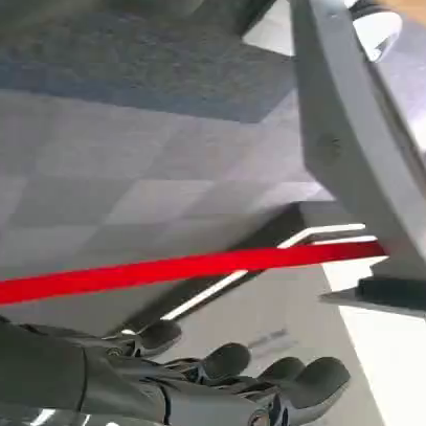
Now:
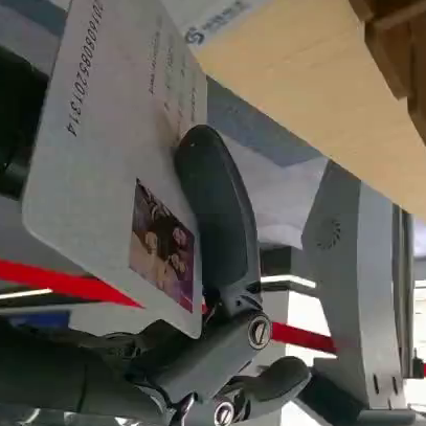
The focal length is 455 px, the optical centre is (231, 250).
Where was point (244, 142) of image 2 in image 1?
[208, 114]
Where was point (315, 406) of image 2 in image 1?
[390, 304]
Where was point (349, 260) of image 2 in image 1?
[357, 161]
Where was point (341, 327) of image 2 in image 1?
[382, 228]
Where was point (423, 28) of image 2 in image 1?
out of view
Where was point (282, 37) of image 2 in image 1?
out of view
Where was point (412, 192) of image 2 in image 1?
out of view
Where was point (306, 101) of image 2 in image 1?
out of view
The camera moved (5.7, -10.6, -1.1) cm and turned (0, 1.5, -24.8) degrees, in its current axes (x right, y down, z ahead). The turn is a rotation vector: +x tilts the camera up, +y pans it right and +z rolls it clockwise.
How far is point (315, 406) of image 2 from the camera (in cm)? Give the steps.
Same point in image 1: (390, 304)
Lens distortion: small
With the camera's turn undone = (390, 304) rotated by (0, -1.5, 24.8) degrees = (340, 362)
Shift in y = 362 - 406 = -44 px
Pixels from centre = 362 - 250 = 112 px
Depth = (focal length · move down - pixels from centre · move ahead) / shift = (455 · (-10.6) - 112 · (-1.1)) / (-44) = (-4823 - (-123.2)) / (-44) = -4699.8 / (-44) = 106.8 cm
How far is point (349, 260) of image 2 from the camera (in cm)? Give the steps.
Same point in image 1: (357, 161)
Lens distortion: small
With the camera's turn undone = (357, 161) rotated by (0, -1.5, 24.8) degrees = (370, 220)
Shift in y = 220 - 260 = -40 px
Pixels from centre = 220 - 250 = -30 px
Depth = (focal length · move down - pixels from centre · move ahead) / shift = (455 · (-10.6) - (-30) · (-1.1)) / (-40) = (-4823 - 33) / (-40) = -4856 / (-40) = 121.4 cm
